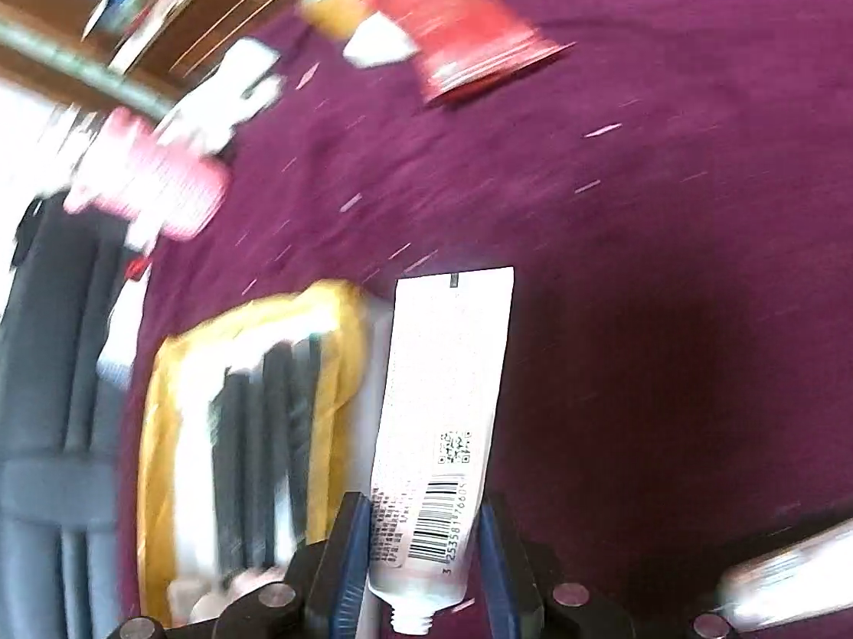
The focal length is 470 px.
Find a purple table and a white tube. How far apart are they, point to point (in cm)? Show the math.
Purple table: pixel (713, 226), depth ≈ 16.1 cm
White tube: pixel (441, 418), depth ≈ 11.9 cm
Difference in the image plane ≈ 13.9 cm
Depth difference = 16.1 − 11.9 = 4.2 cm
Distance = √(difference in the image plane² + depth difference²) = √(13.9² + 4.2²) = 14.5 cm
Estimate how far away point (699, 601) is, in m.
0.137
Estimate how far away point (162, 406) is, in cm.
30.6
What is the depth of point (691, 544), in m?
0.145
